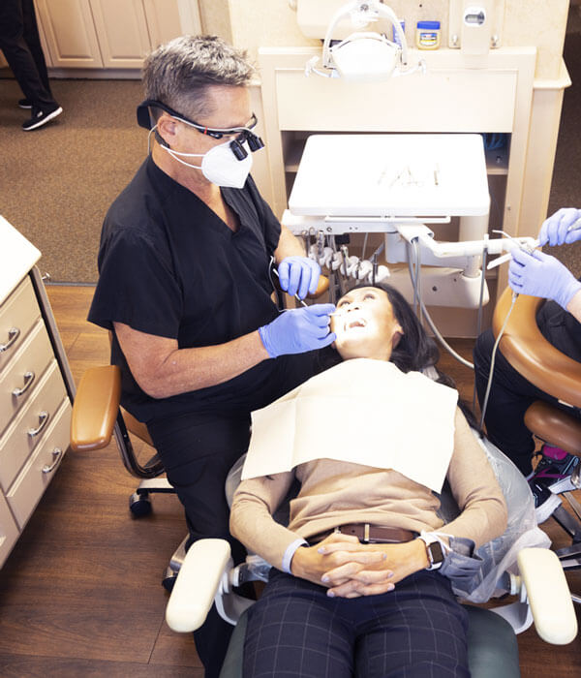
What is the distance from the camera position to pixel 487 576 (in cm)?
127

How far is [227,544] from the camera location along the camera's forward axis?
1192 mm

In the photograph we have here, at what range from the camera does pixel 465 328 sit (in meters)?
2.46

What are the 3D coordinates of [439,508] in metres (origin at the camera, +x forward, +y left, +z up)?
(1.34, -0.26, -0.30)

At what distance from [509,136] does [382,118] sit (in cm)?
38

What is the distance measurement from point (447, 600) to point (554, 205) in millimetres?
2175

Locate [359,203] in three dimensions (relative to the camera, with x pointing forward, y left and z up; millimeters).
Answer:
(1692, -153, 299)

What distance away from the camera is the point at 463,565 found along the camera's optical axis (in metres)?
1.18

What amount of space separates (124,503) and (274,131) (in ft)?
3.60

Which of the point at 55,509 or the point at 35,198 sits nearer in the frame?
the point at 55,509

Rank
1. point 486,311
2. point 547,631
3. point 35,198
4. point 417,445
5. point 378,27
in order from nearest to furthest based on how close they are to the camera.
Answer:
1. point 547,631
2. point 417,445
3. point 378,27
4. point 486,311
5. point 35,198

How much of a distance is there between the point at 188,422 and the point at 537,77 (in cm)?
130

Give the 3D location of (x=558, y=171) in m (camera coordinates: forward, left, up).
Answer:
(3.23, -1.13, 0.71)

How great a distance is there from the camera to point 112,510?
78.8 inches

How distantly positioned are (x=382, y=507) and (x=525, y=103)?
4.06ft

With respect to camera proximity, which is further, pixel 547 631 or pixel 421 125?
pixel 421 125

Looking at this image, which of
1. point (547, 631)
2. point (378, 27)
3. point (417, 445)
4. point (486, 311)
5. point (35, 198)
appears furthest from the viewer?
point (35, 198)

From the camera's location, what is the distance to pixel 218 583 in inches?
45.6

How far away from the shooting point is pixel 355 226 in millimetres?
1723

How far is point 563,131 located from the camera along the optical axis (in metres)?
3.57

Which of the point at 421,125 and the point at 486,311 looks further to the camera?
the point at 486,311

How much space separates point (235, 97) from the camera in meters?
1.34

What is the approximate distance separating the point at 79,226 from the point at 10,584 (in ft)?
5.67
